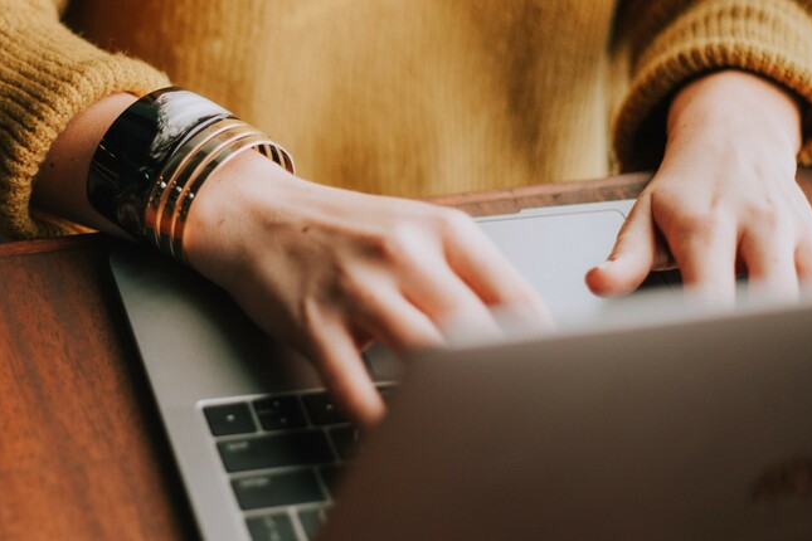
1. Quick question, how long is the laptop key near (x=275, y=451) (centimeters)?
3.4 cm
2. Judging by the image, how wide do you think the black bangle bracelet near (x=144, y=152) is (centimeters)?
2.9 cm
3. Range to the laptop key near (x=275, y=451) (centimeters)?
46.7 cm
